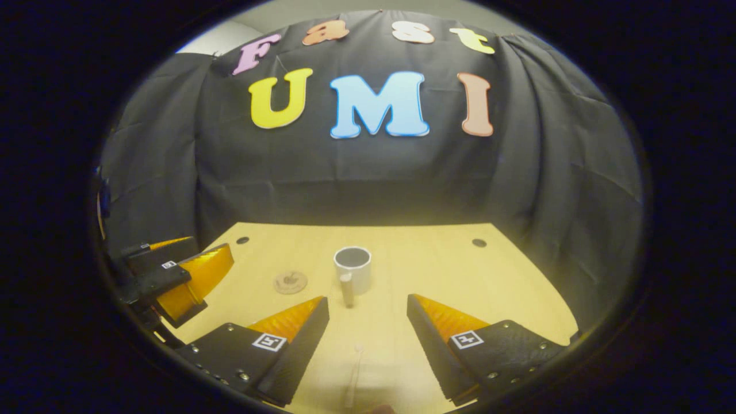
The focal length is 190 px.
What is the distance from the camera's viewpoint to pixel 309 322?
0.312 ft

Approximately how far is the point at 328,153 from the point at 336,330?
25.46 inches

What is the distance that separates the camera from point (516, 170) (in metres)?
0.62

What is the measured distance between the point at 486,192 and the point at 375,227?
0.51 metres

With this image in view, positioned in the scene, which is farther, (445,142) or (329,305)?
(445,142)

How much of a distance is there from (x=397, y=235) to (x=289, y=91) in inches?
31.78

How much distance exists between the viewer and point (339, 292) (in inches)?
15.00

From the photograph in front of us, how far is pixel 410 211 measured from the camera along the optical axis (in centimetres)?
73.2

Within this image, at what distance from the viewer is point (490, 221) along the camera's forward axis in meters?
0.72

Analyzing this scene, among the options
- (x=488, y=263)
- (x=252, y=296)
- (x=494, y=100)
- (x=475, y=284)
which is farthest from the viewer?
(x=494, y=100)

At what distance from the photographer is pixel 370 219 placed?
75.5cm

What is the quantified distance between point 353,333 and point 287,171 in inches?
27.26

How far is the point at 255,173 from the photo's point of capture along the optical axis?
707 millimetres

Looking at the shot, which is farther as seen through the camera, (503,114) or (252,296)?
(503,114)

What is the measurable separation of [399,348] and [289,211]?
72.3cm

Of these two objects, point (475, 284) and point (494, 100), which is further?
point (494, 100)

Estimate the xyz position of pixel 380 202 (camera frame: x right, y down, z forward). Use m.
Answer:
(0.044, -0.043, 0.725)

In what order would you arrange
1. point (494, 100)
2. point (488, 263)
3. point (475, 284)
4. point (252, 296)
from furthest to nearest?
point (494, 100), point (488, 263), point (475, 284), point (252, 296)

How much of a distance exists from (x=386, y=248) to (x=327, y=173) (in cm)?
39.4

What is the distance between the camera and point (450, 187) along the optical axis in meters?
0.68

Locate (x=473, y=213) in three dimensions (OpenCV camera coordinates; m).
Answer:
(0.452, 0.009, 0.713)

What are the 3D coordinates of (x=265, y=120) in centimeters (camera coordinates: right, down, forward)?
(-45.3, -45.2, 62.2)

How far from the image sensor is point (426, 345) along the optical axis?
82 millimetres
